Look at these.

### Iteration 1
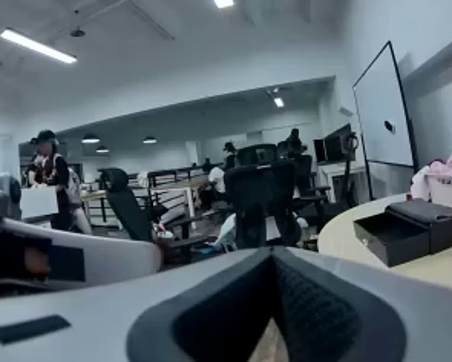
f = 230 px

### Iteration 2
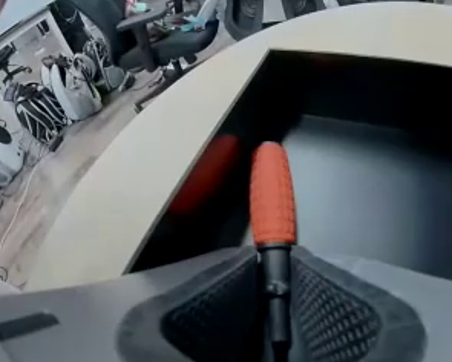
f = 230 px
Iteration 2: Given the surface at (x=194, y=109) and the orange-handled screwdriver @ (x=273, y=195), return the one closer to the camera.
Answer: The orange-handled screwdriver @ (x=273, y=195).
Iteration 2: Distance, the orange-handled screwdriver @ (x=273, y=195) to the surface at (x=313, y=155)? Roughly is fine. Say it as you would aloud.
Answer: Four centimetres.
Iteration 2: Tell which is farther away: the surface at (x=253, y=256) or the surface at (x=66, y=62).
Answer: The surface at (x=66, y=62).
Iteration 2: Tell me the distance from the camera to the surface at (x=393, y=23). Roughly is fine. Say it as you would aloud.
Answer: Twenty-two centimetres.
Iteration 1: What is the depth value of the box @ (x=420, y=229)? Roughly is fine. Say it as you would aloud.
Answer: Forty-seven centimetres.
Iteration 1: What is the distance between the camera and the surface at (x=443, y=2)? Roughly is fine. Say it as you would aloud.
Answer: Fifty-nine centimetres.
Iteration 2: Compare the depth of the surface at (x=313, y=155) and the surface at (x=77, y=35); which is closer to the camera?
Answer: The surface at (x=313, y=155).
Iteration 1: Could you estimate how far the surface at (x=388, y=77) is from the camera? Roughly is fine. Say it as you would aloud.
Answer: One hundred twenty-seven centimetres.
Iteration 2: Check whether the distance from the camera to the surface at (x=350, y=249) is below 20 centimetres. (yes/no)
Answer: Yes.
